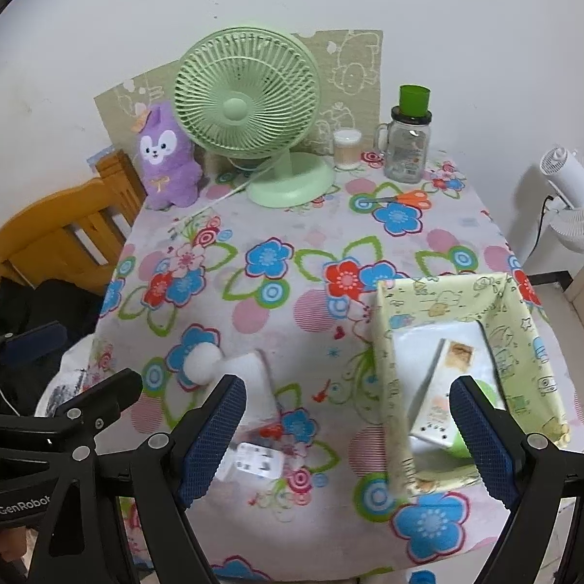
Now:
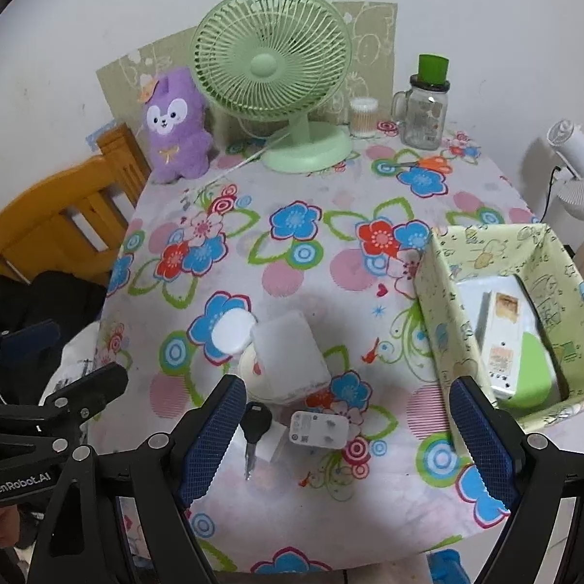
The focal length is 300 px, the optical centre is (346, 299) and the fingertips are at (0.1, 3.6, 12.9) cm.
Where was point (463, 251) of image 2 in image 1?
[413, 302]
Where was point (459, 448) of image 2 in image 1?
[394, 488]
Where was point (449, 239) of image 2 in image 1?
[397, 291]
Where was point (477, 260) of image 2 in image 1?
[430, 309]
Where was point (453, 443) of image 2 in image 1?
[389, 484]
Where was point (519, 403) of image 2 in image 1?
[457, 453]
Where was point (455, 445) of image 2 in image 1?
[391, 486]
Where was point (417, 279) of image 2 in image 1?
[373, 324]
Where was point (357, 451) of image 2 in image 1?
[300, 480]
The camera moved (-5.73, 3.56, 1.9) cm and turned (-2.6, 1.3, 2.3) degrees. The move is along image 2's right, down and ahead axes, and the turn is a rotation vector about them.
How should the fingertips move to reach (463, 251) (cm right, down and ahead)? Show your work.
In image 1: (413, 302)
Lens distortion: too large to triangulate
Estimated depth ~ 28.8 cm
Right of the camera ~ 11.9 cm
Down from the camera ~ -4.9 cm
Offset = (right, down, depth) - fingertips = (11.9, -4.9, 28.8) - (0.1, 3.6, 12.9) = (11.8, -8.5, 15.9) cm
Between the fingers? no
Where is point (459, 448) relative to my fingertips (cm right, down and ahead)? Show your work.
In image 1: (394, 488)
Lens distortion: too large to triangulate
Estimated depth ~ 23.2 cm
Right of the camera ~ 10.1 cm
Down from the camera ~ 13.4 cm
Offset = (right, down, depth) - fingertips = (10.1, 13.4, 23.2) - (0.1, 3.6, 12.9) = (10.0, 9.8, 10.3) cm
Between the fingers? no
